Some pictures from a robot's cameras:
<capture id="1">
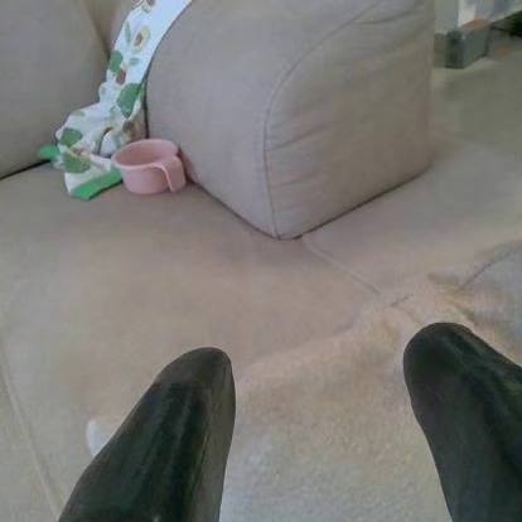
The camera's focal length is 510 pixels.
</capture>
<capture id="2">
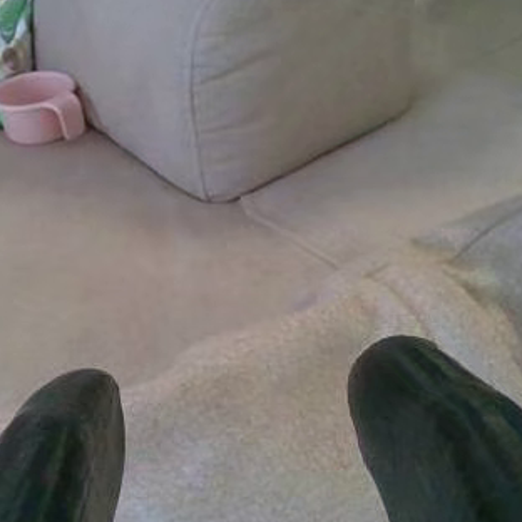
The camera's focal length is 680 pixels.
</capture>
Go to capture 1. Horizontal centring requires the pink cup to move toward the right.
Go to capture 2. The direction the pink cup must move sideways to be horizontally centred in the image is right.
